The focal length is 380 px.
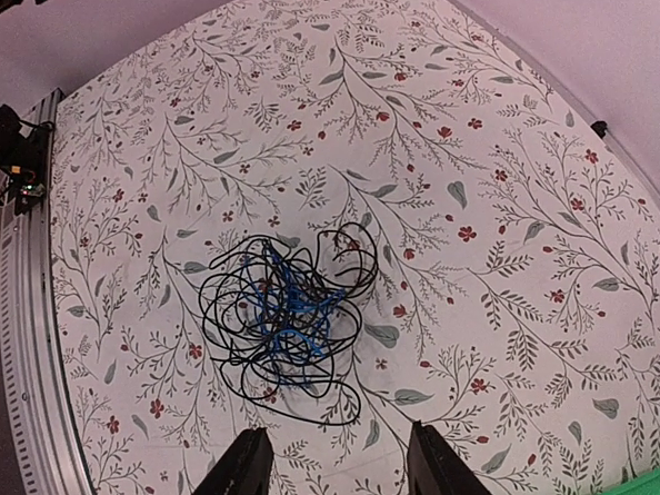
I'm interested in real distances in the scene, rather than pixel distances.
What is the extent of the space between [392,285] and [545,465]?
21.8cm

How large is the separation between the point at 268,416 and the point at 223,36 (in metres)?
0.572

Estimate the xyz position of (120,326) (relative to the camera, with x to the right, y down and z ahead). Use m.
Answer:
(-0.231, 0.087, 0.369)

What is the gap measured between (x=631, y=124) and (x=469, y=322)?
0.325 meters

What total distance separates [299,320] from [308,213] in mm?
112

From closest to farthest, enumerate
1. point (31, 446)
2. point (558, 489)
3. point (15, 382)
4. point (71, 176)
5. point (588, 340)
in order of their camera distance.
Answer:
1. point (558, 489)
2. point (588, 340)
3. point (31, 446)
4. point (15, 382)
5. point (71, 176)

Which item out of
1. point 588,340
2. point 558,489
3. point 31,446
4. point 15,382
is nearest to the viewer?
point 558,489

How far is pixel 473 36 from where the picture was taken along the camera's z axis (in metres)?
0.462

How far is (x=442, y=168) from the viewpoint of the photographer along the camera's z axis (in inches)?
14.99

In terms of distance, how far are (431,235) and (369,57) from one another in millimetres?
275

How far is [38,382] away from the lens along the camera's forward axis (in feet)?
1.172

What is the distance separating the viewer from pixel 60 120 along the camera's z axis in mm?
560

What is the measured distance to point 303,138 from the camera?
0.427 meters

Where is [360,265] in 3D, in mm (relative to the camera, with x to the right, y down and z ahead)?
(28, 16, 349)

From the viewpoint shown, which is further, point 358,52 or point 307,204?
point 358,52

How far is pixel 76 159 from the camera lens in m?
0.498

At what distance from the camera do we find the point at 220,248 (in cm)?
38.6

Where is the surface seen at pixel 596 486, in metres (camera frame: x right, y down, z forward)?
(0.236, 0.212, 0.232)

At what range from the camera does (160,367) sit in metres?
0.344

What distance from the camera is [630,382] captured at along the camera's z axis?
262mm

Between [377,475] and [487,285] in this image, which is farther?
[487,285]

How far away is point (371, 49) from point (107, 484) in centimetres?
62.6

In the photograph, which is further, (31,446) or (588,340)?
(31,446)
